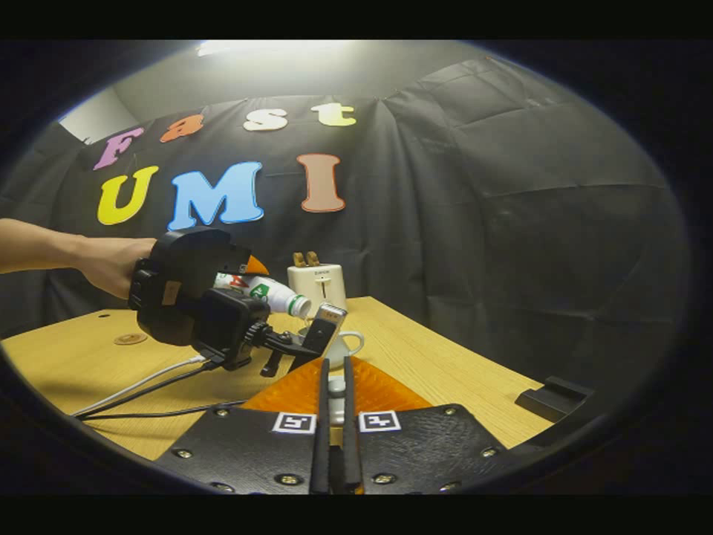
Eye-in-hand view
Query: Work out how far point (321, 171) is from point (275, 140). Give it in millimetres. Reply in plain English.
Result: About 255mm apart.
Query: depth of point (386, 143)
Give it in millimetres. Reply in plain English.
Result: Somewhere near 797mm.
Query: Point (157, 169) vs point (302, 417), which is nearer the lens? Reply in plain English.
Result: The closer one is point (302, 417).
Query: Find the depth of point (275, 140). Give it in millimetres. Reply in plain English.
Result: It's about 698mm away.
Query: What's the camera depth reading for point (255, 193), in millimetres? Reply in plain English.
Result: 687mm, roughly.
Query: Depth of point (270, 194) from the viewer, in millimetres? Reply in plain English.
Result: It's roughly 703mm from the lens.
